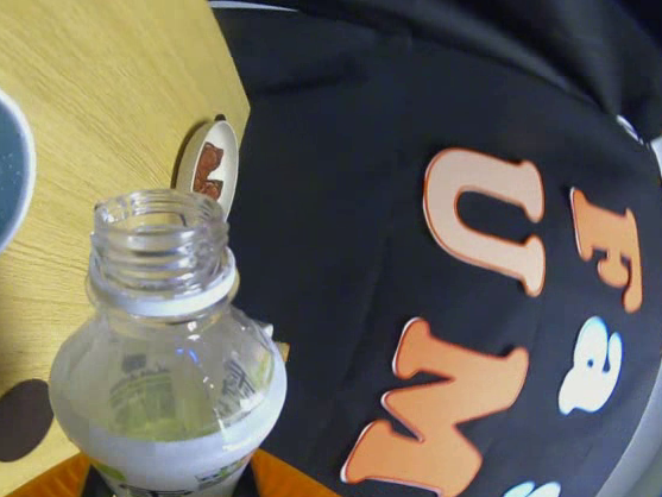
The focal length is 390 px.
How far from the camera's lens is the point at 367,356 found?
0.647 meters

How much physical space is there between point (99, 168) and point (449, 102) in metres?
0.774

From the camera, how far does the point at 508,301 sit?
695mm

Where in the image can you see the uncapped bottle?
[169, 372]

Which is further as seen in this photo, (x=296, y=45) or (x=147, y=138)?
(x=296, y=45)

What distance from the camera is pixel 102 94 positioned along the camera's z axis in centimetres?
29.1

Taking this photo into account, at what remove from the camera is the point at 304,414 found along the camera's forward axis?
2.005 feet

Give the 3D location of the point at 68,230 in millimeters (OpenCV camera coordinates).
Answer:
(-226, -24, 286)

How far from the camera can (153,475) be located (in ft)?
0.228

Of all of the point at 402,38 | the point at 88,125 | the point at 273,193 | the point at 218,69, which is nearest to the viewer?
the point at 88,125

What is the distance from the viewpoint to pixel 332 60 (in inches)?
32.65

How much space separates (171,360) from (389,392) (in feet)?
2.049

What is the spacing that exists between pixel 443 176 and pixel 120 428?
77.7 centimetres

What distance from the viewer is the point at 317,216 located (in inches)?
28.33

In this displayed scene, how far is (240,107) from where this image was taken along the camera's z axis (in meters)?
0.699

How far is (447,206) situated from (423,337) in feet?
0.919

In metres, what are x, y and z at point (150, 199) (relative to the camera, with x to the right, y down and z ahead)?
(-0.039, -0.013, 0.080)

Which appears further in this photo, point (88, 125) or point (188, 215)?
point (88, 125)
